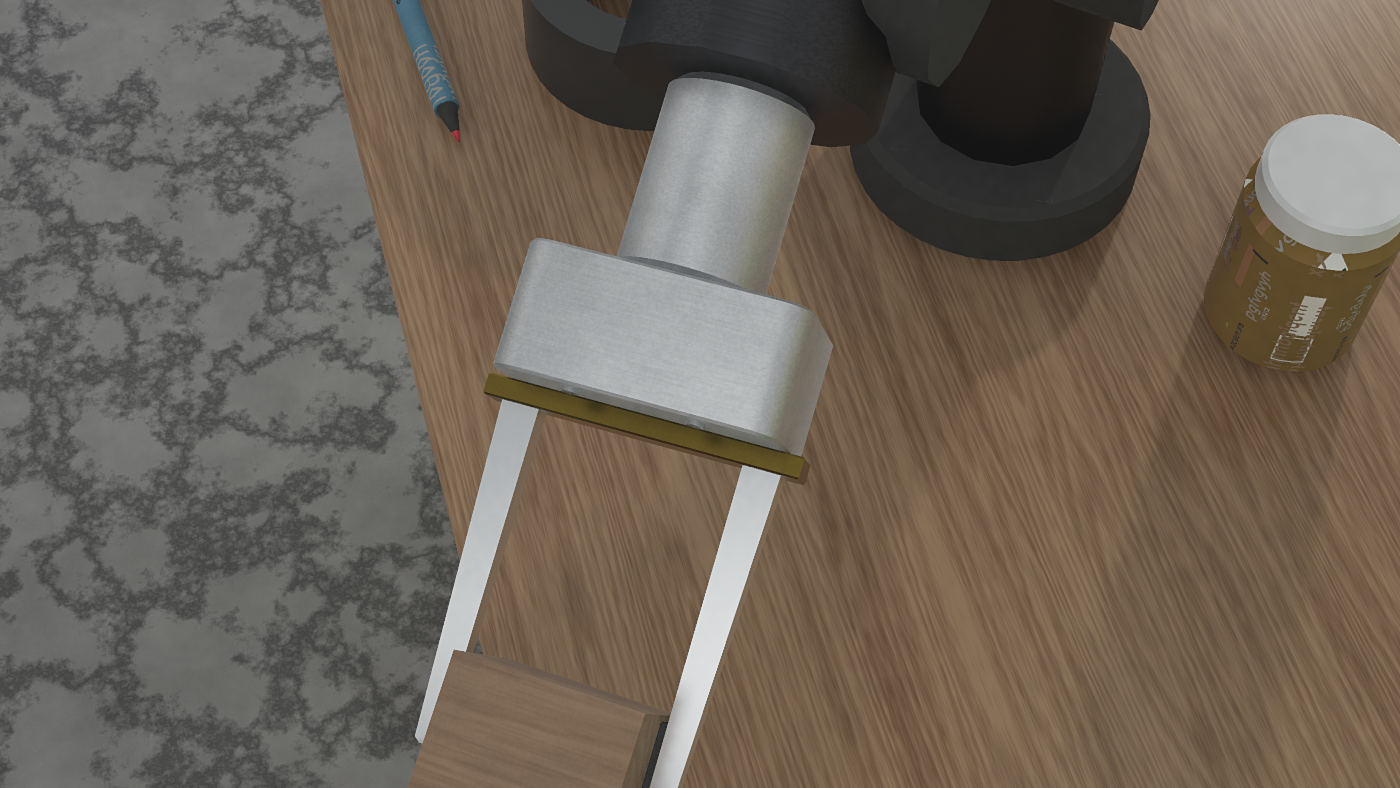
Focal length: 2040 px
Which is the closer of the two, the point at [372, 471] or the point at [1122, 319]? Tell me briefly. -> The point at [1122, 319] is closest.
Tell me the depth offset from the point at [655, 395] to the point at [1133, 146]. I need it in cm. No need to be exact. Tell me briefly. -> By about 34 cm.
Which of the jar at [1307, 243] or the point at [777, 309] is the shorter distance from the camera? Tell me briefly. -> That's the point at [777, 309].
